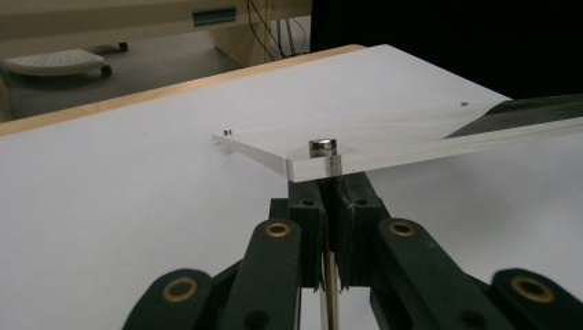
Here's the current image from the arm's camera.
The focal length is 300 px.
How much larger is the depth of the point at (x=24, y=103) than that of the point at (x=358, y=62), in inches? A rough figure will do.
33
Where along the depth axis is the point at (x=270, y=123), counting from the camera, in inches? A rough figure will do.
13
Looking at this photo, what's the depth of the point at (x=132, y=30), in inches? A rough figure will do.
46
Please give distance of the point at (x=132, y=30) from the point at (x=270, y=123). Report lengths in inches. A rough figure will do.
45
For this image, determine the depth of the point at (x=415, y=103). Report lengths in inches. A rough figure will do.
16
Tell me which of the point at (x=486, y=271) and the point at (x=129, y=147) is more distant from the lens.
point at (x=129, y=147)
